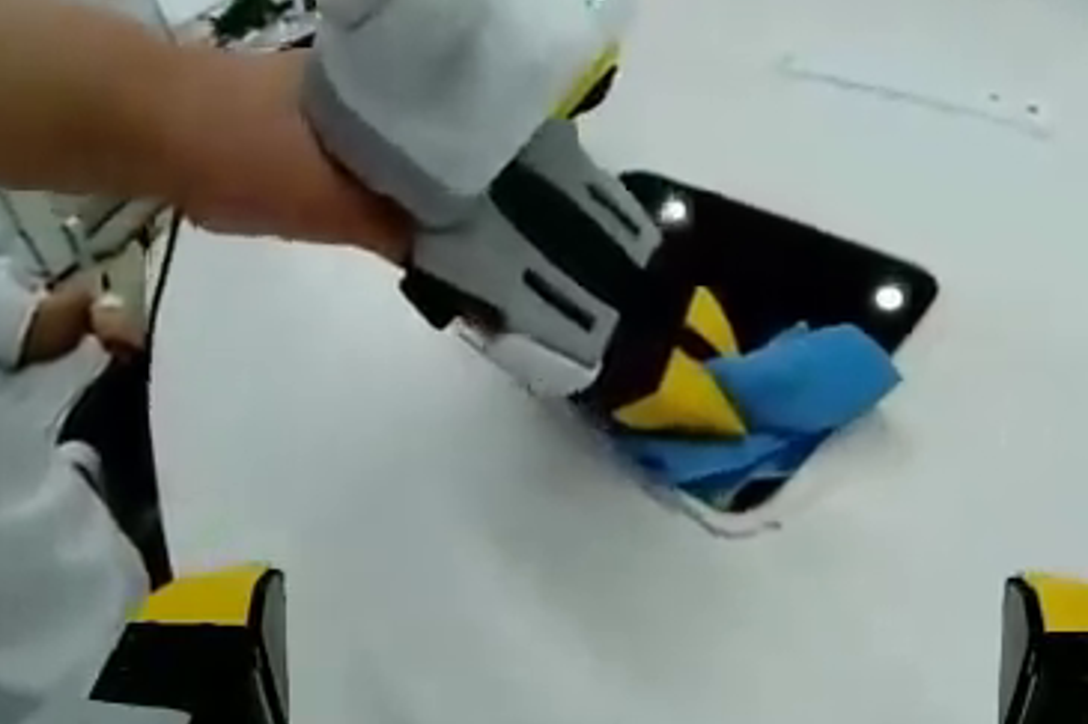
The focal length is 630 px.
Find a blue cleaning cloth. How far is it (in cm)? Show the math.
Location: (800, 388)
Endpoints: (665, 481), (863, 333)
Apparent size = sqrt((863 - 665)^2 + (481 - 333)^2) = 247 px
True size ≈ 8.7 cm
Depth = focal length * true size / apparent size = 630 * 8.7 / 247 = 22.2 cm
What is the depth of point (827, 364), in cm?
20.6
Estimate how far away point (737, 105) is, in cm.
47.0
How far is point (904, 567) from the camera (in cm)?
17.4
